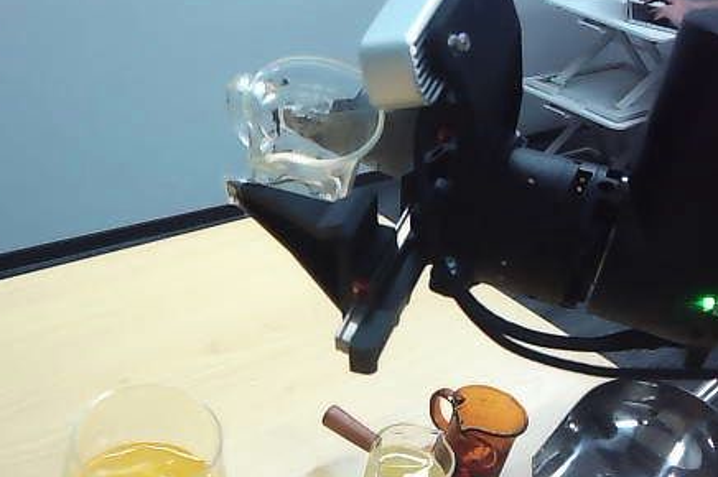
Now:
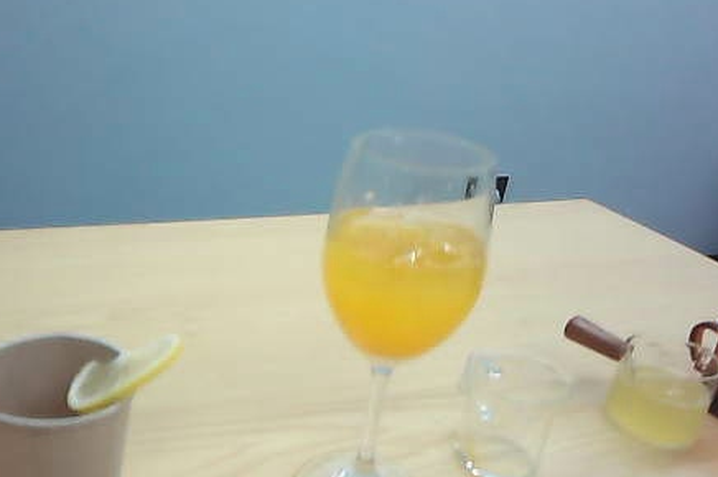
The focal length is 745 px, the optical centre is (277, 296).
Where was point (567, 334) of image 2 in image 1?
[325, 423]
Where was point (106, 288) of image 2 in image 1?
out of view
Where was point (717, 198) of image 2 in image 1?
hidden
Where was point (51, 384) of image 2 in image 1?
out of view
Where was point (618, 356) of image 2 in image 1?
[368, 448]
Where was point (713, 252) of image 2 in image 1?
hidden
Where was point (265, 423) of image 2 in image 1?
out of view
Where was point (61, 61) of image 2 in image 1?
out of view
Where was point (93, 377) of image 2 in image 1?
out of view
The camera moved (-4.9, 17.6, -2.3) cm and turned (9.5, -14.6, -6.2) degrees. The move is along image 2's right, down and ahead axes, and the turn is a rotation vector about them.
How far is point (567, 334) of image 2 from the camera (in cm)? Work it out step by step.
Same point in image 1: (325, 423)
Lens distortion: small
Without the rotation = (325, 423) rotated by (-9.5, 14.6, 6.2) degrees = (507, 581)
Disparity in y = 581 - 334 = 247 px
Pixels from centre = 581 - 296 = 285 px
Depth = (focal length × move down - pixels from centre × move ahead) / disparity = (745 × 17.6 - 285 × (-2.3)) / 247 = (13112 - (-655.5)) / 247 = 13767.5 / 247 = 55.7 cm
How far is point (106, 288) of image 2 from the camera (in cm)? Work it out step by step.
Same point in image 1: out of view, so can't triangulate
Estimated depth ≈ 62.7 cm
